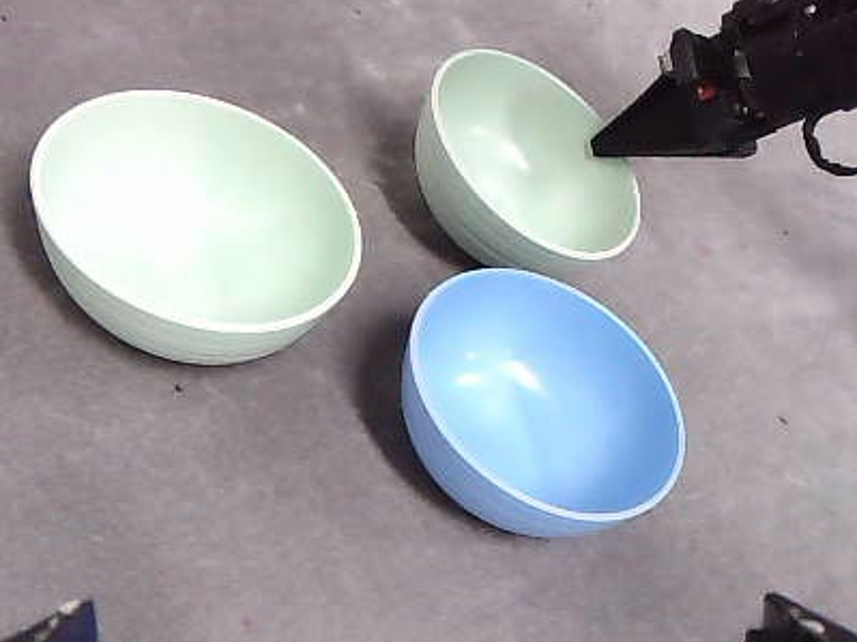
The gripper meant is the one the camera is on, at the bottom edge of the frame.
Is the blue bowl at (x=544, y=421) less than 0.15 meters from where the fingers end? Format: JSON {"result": false}
